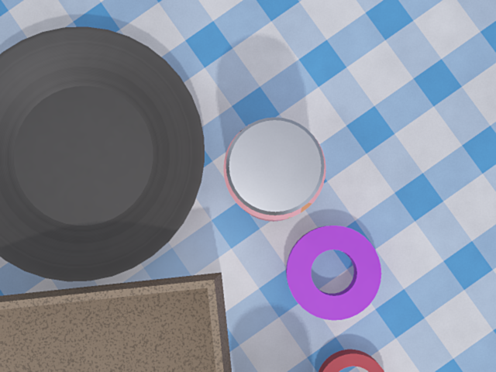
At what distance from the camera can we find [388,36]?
0.529 metres

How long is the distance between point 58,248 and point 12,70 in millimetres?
132

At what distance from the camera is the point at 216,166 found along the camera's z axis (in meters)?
0.526

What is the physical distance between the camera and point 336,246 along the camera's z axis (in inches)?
19.76

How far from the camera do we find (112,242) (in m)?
0.513

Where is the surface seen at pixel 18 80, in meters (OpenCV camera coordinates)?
(-0.165, -0.076, 0.520)

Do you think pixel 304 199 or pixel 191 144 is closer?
pixel 304 199

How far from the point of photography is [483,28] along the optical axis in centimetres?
52.8

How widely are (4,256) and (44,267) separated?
29 millimetres

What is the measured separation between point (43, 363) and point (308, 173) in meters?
0.249

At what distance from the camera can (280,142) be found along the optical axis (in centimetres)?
41.4

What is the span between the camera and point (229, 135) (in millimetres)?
527

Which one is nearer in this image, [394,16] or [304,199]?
[304,199]

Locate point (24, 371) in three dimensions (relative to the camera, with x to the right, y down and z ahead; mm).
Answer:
(-160, 133, 518)

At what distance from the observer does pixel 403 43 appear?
52.8cm

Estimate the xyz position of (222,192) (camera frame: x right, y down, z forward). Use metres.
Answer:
(-0.019, 0.005, 0.525)

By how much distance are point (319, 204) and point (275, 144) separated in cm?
12.1

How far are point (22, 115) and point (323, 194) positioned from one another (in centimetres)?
22.6

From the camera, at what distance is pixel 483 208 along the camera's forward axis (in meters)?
0.520

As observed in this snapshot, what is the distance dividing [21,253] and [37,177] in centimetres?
5.7

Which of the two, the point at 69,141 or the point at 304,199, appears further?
the point at 69,141
